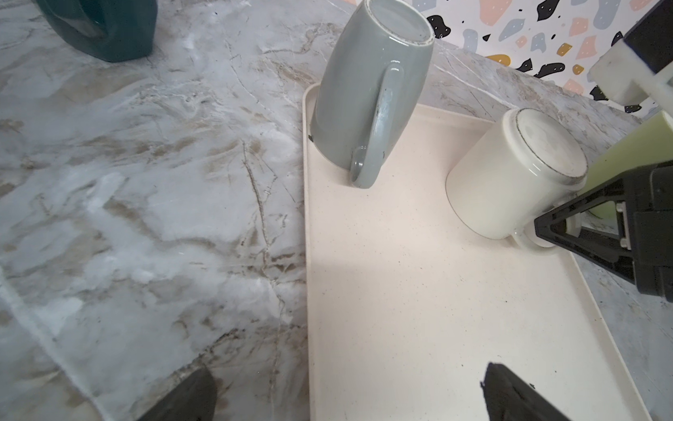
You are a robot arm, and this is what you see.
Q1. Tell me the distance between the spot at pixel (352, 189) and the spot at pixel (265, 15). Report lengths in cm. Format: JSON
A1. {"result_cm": 23.2}

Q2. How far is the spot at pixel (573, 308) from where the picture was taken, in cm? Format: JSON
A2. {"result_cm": 23.8}

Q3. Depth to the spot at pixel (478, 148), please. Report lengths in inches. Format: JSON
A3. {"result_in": 9.3}

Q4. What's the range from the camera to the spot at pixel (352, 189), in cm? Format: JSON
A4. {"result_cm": 23.5}

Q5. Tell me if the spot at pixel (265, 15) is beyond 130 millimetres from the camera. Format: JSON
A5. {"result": true}

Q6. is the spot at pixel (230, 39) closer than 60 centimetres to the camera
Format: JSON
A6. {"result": true}

